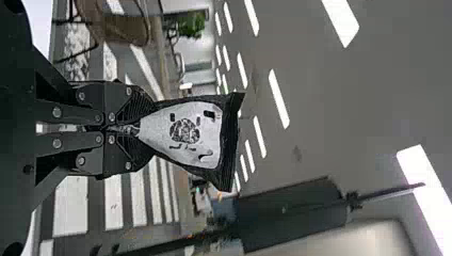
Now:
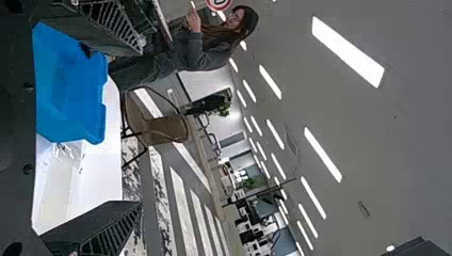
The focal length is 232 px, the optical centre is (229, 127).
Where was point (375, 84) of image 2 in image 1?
[345, 44]
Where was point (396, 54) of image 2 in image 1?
[374, 17]
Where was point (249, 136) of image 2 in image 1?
[217, 66]
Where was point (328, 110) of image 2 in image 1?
[297, 58]
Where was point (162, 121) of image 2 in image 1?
[121, 18]
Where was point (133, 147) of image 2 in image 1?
[84, 41]
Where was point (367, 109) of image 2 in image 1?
[330, 66]
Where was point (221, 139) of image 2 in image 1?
[187, 63]
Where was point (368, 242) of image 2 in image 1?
[291, 180]
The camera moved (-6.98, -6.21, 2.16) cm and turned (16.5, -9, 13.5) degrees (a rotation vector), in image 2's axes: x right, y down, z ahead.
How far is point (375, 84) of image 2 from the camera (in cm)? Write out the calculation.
In image 1: (345, 44)
Lens distortion: small
Without the rotation = (345, 44) rotated by (-16.5, 9, -13.5) degrees = (367, 81)
Shift in x = 367 - 375 = -8 px, too small to triangulate
Depth by eye ≈ 238.1 cm
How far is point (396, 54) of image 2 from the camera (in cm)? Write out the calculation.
In image 1: (374, 17)
Lens distortion: small
Without the rotation = (374, 17) rotated by (-16.5, 9, -13.5) degrees = (387, 50)
Shift in x = 387 - 396 = -9 px, too small to triangulate
Depth by eye ≈ 209.8 cm
